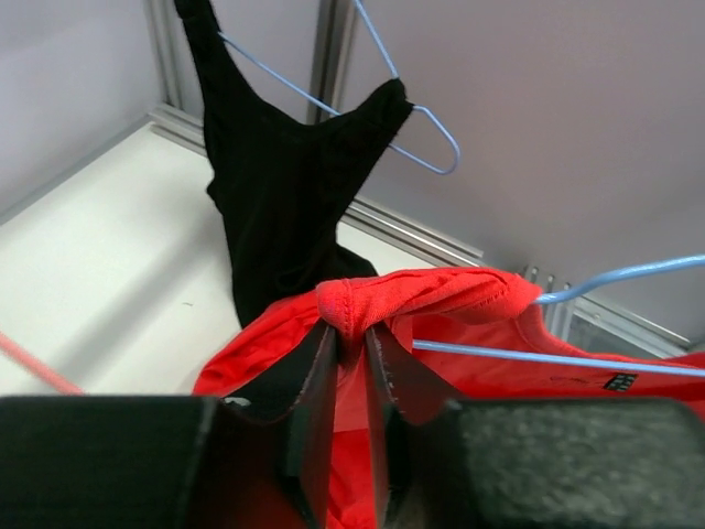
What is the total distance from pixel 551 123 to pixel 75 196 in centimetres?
68.4

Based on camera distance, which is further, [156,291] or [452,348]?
[156,291]

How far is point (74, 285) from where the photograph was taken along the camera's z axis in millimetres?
572

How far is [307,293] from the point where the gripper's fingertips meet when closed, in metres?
0.39

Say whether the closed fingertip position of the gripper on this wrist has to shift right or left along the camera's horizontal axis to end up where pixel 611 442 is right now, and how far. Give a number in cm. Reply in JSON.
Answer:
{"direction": "right", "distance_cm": 2.1}

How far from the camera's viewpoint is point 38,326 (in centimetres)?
53.4

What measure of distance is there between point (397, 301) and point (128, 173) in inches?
27.40

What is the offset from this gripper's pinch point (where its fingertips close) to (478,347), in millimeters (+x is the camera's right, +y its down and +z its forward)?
(60, 19, 53)

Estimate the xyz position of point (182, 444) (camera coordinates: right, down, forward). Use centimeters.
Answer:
(-1.3, 1.3, 3.2)

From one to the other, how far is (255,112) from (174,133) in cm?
37.3

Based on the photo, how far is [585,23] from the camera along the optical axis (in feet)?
1.44

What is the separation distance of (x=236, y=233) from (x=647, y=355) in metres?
0.65

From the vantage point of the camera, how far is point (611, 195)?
1.867 ft

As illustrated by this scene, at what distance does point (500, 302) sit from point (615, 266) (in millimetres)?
605

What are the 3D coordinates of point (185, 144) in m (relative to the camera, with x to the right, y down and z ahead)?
(-0.295, -0.220, 0.749)

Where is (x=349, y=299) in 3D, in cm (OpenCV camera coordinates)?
(-0.2, 0.9, 13.3)

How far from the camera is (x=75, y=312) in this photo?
0.55 meters

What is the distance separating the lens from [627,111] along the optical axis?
1.589 feet

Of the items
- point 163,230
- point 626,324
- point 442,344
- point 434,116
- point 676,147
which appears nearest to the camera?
point 442,344

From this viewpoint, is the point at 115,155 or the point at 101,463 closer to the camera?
the point at 101,463

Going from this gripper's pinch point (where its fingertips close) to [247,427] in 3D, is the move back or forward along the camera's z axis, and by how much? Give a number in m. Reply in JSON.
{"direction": "back", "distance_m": 0.107}

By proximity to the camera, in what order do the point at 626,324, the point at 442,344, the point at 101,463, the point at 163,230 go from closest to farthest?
the point at 101,463 → the point at 442,344 → the point at 163,230 → the point at 626,324

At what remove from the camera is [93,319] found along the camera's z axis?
552 millimetres

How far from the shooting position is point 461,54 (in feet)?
1.68

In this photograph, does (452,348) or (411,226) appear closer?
(452,348)

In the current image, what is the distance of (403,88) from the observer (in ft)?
1.13

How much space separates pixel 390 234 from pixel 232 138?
303 millimetres
